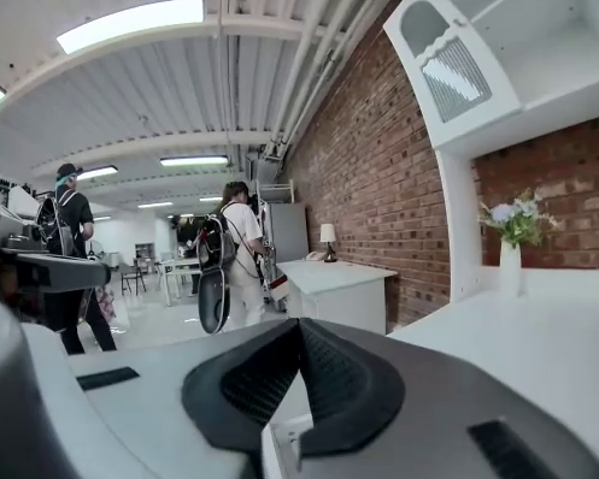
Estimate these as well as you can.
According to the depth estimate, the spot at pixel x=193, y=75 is 1.47 metres from the camera.
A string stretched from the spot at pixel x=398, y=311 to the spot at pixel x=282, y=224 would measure 1.79 metres.
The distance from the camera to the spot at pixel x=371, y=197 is 1.29 metres.
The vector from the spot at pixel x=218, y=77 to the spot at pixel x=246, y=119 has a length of 0.93 metres.
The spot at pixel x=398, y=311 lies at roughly 1.12 metres from the camera.
